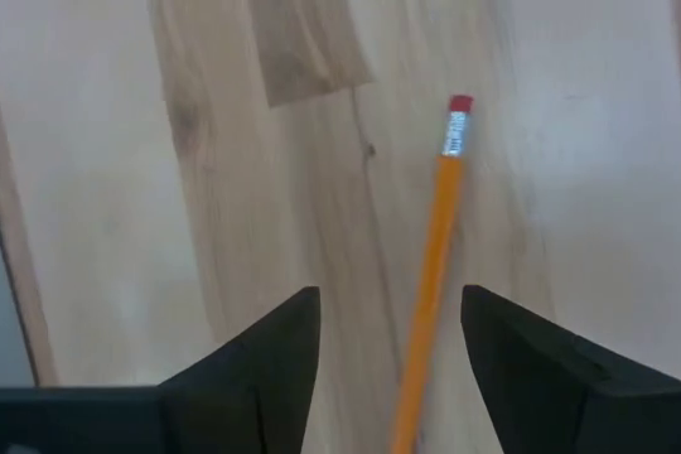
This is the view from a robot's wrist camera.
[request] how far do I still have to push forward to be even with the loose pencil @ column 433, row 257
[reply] Around 1.3 in.
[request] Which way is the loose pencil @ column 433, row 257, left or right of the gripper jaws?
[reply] Right.
